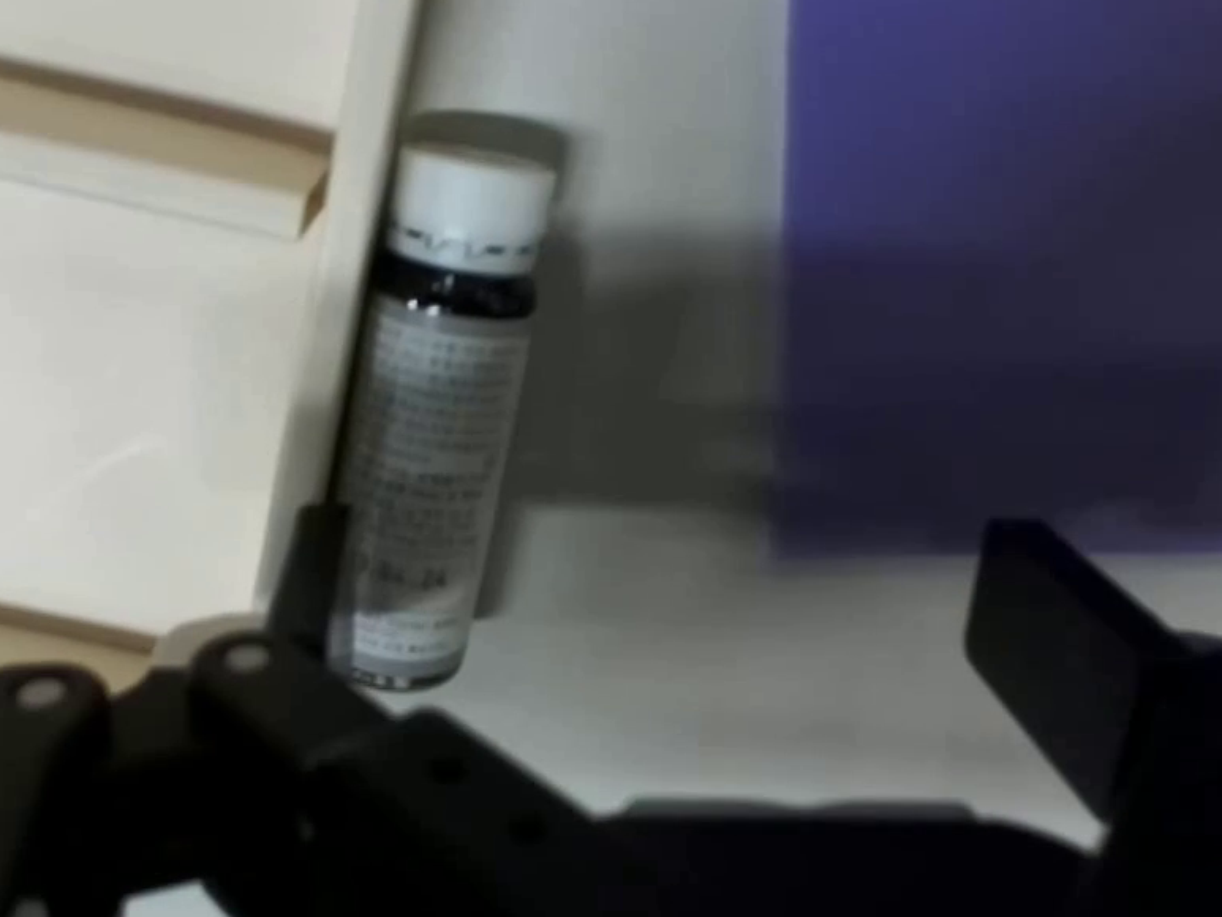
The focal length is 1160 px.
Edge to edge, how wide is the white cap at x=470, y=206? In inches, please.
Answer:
0.8 in.
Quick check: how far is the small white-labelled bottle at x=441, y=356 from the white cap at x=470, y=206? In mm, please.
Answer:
20 mm.
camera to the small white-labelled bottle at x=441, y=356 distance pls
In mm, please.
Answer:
155 mm.
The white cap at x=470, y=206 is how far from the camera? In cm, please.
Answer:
15.0 cm.
